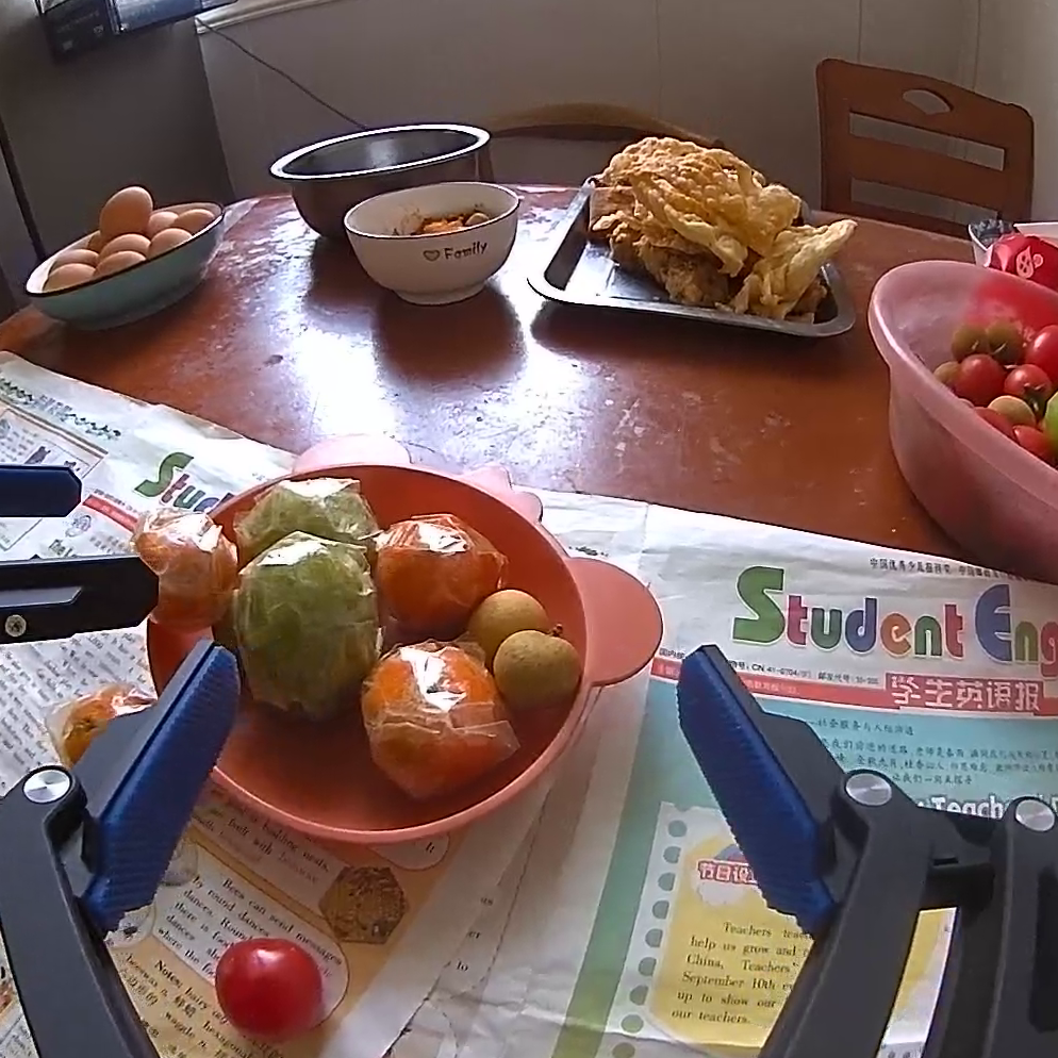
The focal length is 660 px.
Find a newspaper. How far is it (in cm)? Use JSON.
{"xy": [890, 740], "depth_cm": 16.7}
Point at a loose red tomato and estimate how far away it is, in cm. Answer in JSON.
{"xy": [270, 988], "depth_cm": 11.9}
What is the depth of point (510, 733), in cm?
16.8
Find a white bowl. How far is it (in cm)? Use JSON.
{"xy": [432, 250], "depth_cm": 36.6}
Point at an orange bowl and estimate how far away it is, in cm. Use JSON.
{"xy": [621, 622], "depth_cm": 19.0}
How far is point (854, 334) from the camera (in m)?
0.35
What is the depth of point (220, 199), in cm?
118.1
